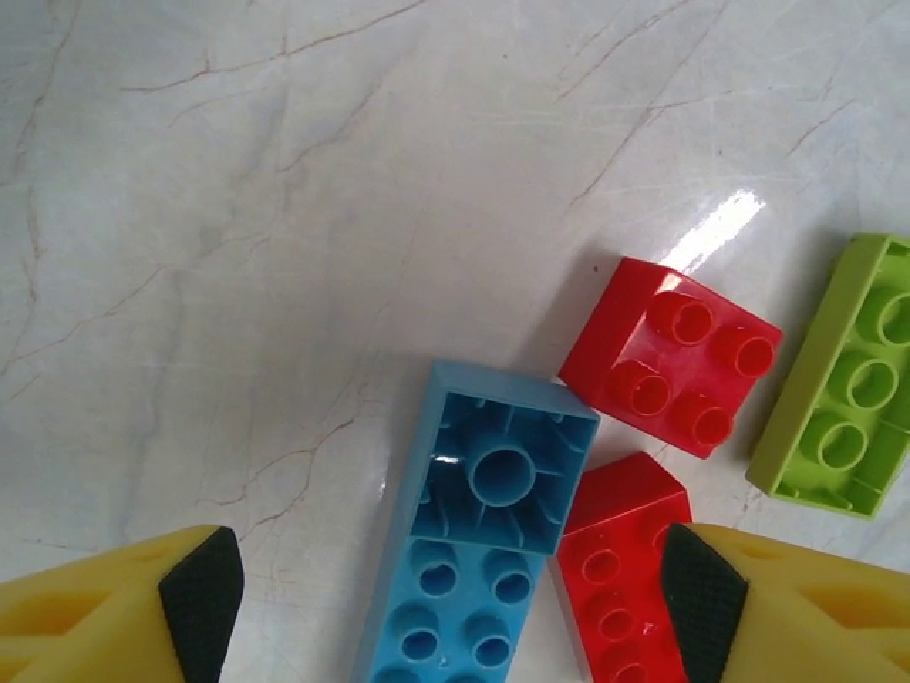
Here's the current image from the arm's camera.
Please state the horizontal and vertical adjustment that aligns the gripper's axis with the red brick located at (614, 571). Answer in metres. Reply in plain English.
Aligning the claw with the red brick located at (614, 571) in the gripper frame takes 0.035 metres to the right and 0.024 metres down.
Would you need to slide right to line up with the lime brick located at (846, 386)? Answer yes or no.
Yes.
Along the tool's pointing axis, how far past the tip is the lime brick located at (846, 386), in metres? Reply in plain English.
The gripper's remaining advance to be level with the lime brick located at (846, 386) is 0.042 metres.
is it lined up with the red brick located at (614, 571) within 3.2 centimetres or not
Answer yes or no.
No.
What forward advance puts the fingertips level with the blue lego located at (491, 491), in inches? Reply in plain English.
Along where the gripper points, the separation between its tips and the blue lego located at (491, 491) is 0.8 inches.
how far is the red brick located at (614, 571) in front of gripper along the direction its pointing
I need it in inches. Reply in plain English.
In the gripper's forward direction, the gap from the tips to the red brick located at (614, 571) measures 0.7 inches.
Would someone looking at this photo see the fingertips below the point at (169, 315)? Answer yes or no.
Yes.
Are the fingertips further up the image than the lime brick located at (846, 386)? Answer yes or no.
No.
